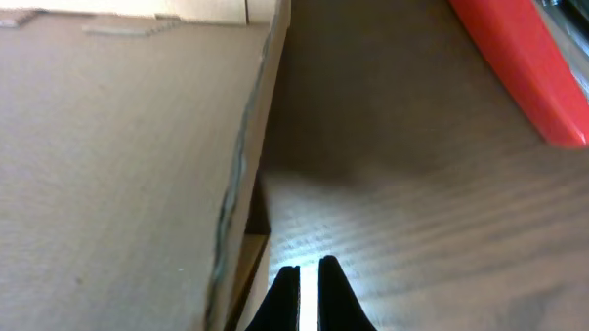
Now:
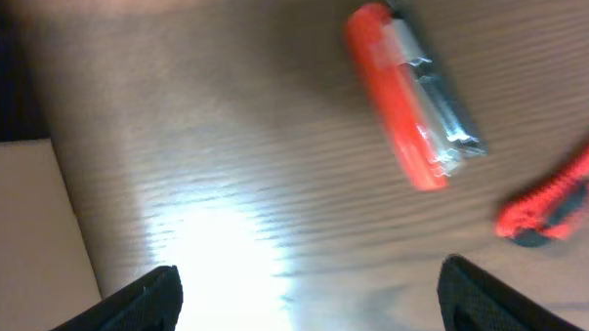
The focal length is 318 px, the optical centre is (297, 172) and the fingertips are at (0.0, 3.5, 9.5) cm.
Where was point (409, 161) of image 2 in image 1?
[562, 113]
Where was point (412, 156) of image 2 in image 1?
[566, 107]
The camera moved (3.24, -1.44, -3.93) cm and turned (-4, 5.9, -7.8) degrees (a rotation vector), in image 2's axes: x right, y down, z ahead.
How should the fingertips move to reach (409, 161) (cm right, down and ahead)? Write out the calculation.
In image 1: (562, 113)
Lens distortion: small
Corrected for the turn = (562, 113) rotated by (4, -5.9, 7.8) degrees = (520, 127)
Parallax in x = 520 - 409 = 111 px
Pixels from centre = 520 - 297 = 223 px
Depth = (focal length * move right - pixels from centre * move ahead) / parallax = (318 * 3.24 - 223 * (-3.93)) / 111 = (1030.32 - (-876.39)) / 111 = 1906.71 / 111 = 17.2 cm
Right of the camera = (x - centre x) * depth / focal length = (409 - 297) * 17.2 / 318 = 6.1 cm
Down from the camera = (y - centre y) * depth / focal length = (161 - 172) * 17.2 / 318 = -0.6 cm
Offset = (right, down, depth) - fingertips = (6.1, -0.6, 17.2) - (0.0, 3.5, 9.5) = (6.1, -4.1, 7.7) cm
Between the fingers? no
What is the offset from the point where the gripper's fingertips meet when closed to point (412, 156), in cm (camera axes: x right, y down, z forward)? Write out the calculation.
In image 1: (566, 107)
Lens distortion: small
Corrected for the turn = (566, 107) rotated by (4, -5.9, 7.8) degrees = (524, 122)
Parallax in x = 524 - 412 = 112 px
Pixels from centre = 524 - 297 = 227 px
Depth = (focal length * move right - pixels from centre * move ahead) / parallax = (318 * 3.24 - 227 * (-3.93)) / 112 = (1030.32 - (-892.11)) / 112 = 1922.43 / 112 = 17.2 cm
Right of the camera = (x - centre x) * depth / focal length = (412 - 297) * 17.2 / 318 = 6.2 cm
Down from the camera = (y - centre y) * depth / focal length = (156 - 172) * 17.2 / 318 = -0.9 cm
Offset = (right, down, depth) - fingertips = (6.2, -0.9, 17.2) - (0.0, 3.5, 9.5) = (6.2, -4.4, 7.7) cm
Between the fingers? no
